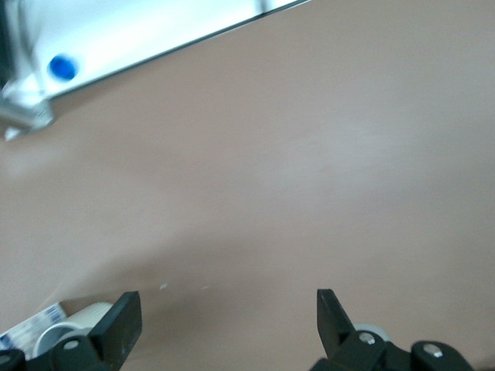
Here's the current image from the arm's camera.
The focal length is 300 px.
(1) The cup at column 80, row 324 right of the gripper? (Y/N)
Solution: N.
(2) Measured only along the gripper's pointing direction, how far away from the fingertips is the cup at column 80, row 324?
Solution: 237 mm.
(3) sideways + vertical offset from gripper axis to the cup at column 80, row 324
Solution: Left by 225 mm; down by 162 mm.
